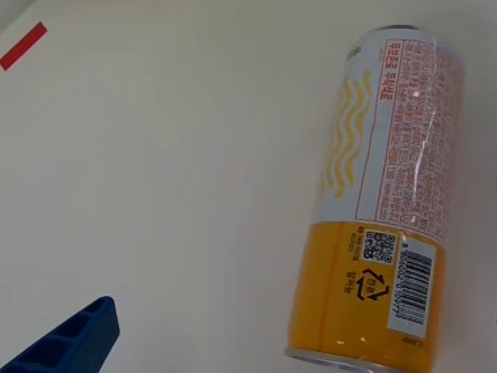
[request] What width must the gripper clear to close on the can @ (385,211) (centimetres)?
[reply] It measures about 4.8 cm.
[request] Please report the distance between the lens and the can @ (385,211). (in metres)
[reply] It's roughly 0.179 m from the lens.
